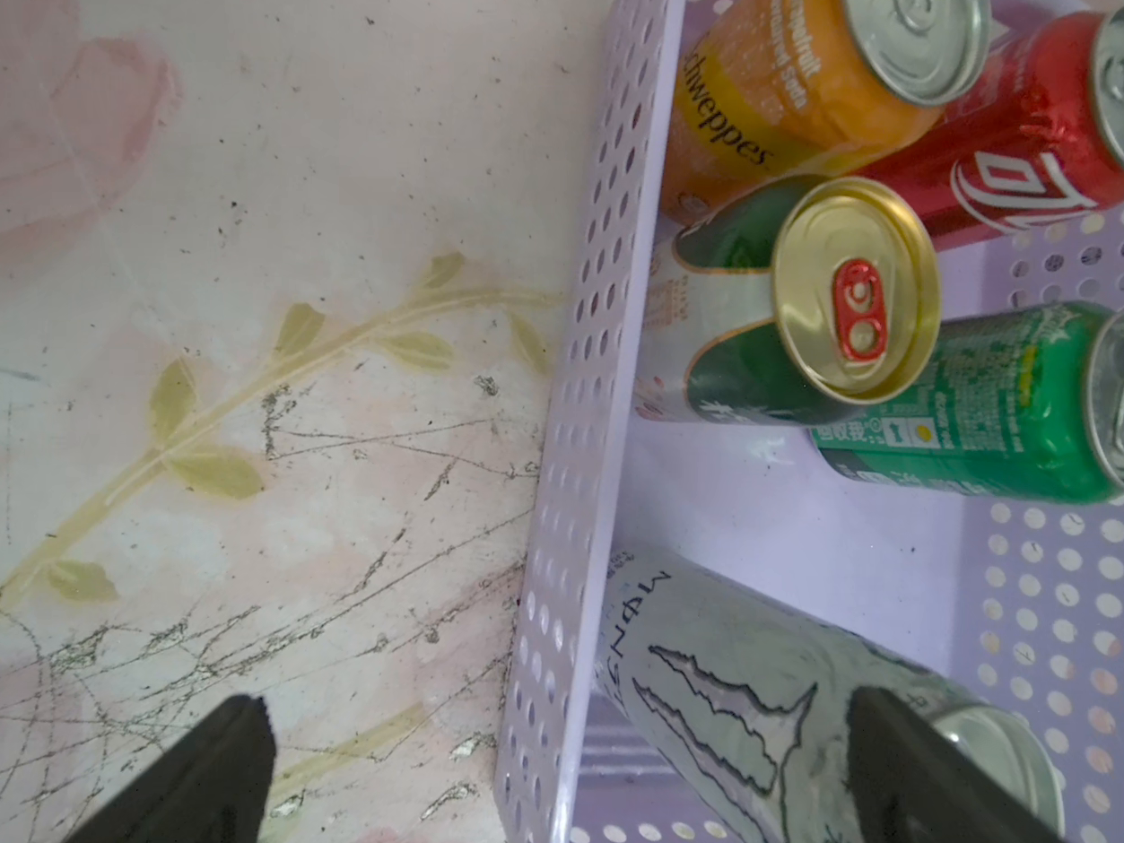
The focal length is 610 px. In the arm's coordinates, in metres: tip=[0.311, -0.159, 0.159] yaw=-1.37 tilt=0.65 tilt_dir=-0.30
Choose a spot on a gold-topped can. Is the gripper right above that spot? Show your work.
Gold-topped can: at (793, 292)
Going straight down, the gripper lands at: (428, 562)
Offset right in the picture ≈ 0.072 m
Offset up in the picture ≈ 0.076 m
Picture right, in the arm's axes = (cos(yaw), sin(yaw)) = (cos(-1.37), sin(-1.37)) = (0.199, -0.980)
Picture up, in the arm's axes = (-sin(yaw), cos(yaw)) = (0.980, 0.199)
Move = offset right × picture right + offset up × picture up = 0.072 × (0.199, -0.980) + 0.076 × (0.980, 0.199) = (0.089, -0.055) m
New position = tip + move = (0.311, -0.159) + (0.089, -0.055) = (0.400, -0.214) m
Distance to move = √(0.089² + (-0.055)²) = 0.105 m
Lined up (within 0.02 m)? 0.105 ≥ 0.02, so no
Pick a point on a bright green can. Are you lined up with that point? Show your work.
Bright green can: at (1044, 408)
Going straight down, the gripper lands at: (428, 562)
Offset right in the picture ≈ 0.175 m
Offset up in the picture ≈ 0.052 m
Picture right, in the arm's axes = (cos(yaw), sin(yaw)) = (cos(-1.37), sin(-1.37)) = (0.199, -0.980)
Picture up, in the arm's axes = (-sin(yaw), cos(yaw)) = (0.980, 0.199)
Move = offset right × picture right + offset up × picture up = 0.175 × (0.199, -0.980) + 0.052 × (0.980, 0.199) = (0.086, -0.161) m
New position = tip + move = (0.311, -0.159) + (0.086, -0.161) = (0.397, -0.320) m
Distance to move = √(0.086² + (-0.161)²) = 0.183 m
Lined up (within 0.02 m)? 0.183 ≥ 0.02, so no
